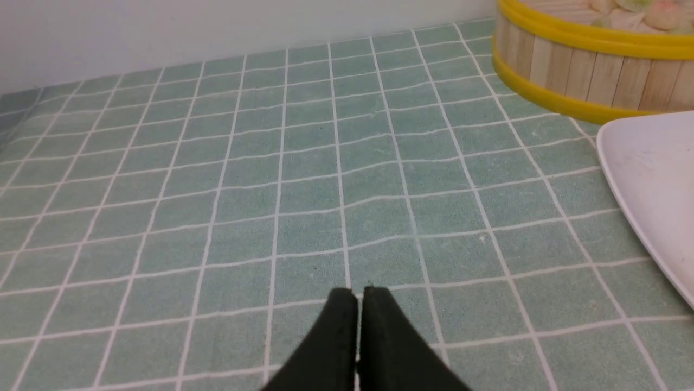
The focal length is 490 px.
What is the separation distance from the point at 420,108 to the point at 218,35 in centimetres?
25.8

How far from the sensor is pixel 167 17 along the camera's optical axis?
1.736ft

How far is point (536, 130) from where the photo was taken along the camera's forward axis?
39.0 centimetres

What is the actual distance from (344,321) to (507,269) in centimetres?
21.8

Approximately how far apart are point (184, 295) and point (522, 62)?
0.322 metres

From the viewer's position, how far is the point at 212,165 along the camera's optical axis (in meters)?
0.409

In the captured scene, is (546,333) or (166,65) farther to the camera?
(166,65)

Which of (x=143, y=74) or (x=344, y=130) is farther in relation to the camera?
(x=143, y=74)

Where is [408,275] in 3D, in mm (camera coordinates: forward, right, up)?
(295, 36, -45)

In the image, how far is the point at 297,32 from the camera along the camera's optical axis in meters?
0.553

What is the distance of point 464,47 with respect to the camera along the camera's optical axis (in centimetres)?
51.1

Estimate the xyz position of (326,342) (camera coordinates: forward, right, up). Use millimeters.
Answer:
(88, -4, -25)

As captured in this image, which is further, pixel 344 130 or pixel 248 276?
pixel 344 130

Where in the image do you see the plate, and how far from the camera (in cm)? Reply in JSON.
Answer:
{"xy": [645, 178], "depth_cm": 32.3}

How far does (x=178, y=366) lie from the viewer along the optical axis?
27.0cm

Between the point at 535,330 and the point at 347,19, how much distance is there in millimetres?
409

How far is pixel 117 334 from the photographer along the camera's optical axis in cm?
29.1

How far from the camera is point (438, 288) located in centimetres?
28.7
